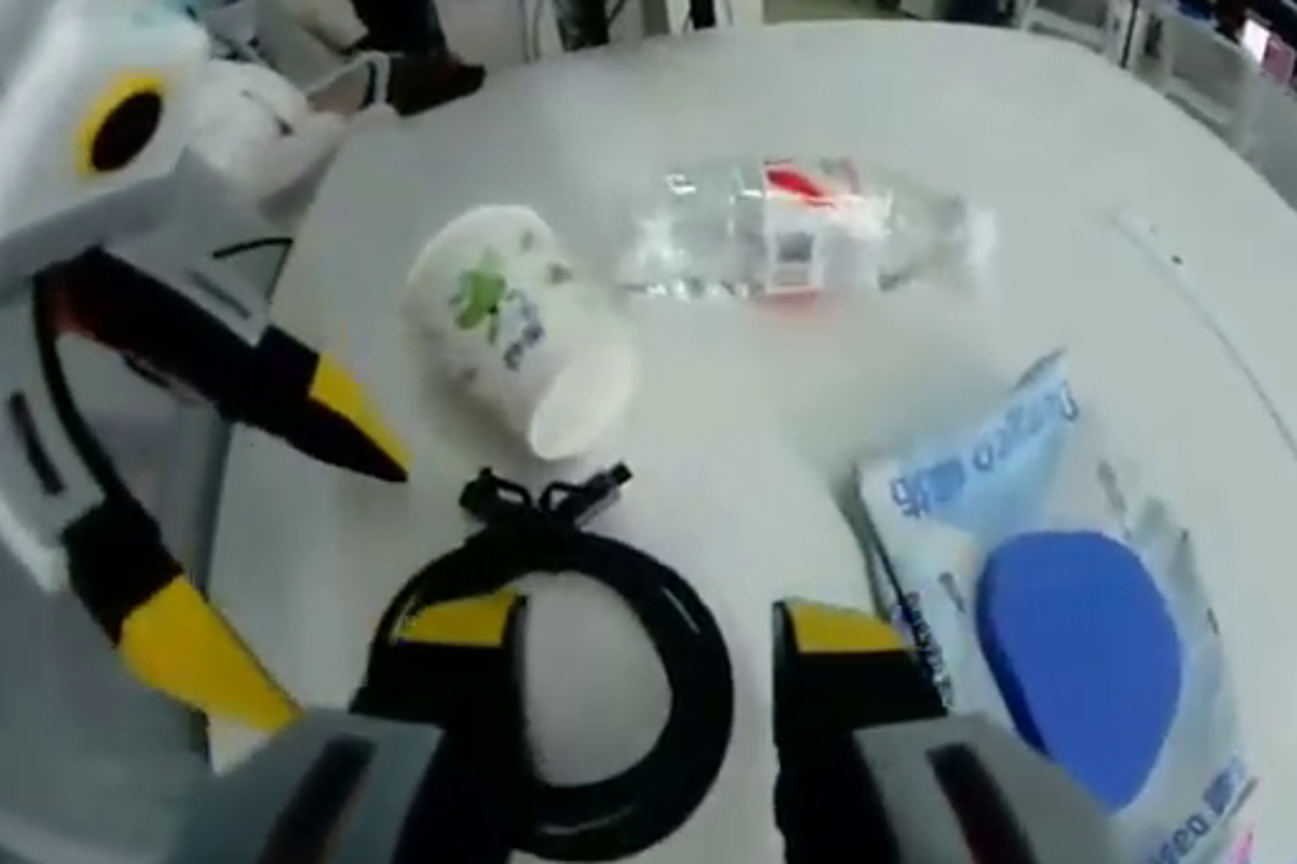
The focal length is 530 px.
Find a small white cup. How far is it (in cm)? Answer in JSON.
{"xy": [507, 317], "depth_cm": 16.5}
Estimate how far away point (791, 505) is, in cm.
17.2
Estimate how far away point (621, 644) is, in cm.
14.9
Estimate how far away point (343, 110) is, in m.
1.10
